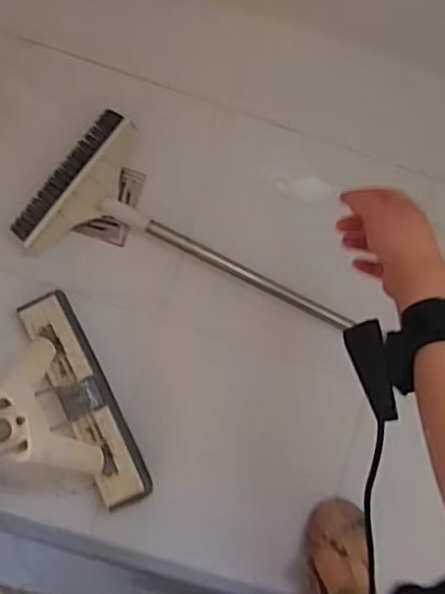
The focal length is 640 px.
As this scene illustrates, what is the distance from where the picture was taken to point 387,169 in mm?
903

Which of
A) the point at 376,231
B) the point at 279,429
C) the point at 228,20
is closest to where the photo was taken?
the point at 376,231

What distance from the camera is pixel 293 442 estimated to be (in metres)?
0.93

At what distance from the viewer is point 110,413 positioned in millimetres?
850

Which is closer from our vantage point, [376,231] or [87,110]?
[376,231]

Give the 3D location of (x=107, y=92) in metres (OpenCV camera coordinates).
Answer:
(-0.157, -0.285, 0.893)

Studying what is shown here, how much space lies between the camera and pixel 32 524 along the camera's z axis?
86.9 cm

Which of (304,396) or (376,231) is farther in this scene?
(304,396)

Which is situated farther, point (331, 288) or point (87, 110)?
point (331, 288)

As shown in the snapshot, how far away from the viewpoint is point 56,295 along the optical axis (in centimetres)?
85.6

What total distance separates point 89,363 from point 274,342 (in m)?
0.26

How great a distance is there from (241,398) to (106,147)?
39.7cm

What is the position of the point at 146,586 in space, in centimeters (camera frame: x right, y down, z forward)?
(-9.9, 38.4, 87.6)

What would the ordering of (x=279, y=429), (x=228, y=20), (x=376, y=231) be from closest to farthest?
1. (x=376, y=231)
2. (x=228, y=20)
3. (x=279, y=429)

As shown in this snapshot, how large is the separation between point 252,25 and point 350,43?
0.13m

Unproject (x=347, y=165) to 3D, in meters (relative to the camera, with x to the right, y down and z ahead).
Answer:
(0.183, -0.192, 0.921)

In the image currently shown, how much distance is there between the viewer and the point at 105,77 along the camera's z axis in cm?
88.7

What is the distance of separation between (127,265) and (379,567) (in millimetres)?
525

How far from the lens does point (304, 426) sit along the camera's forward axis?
92.3 centimetres

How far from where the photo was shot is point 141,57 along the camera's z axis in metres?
0.88

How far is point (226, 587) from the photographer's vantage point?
0.90 meters

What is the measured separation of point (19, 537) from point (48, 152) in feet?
1.69

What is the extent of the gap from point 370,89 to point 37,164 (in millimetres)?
470
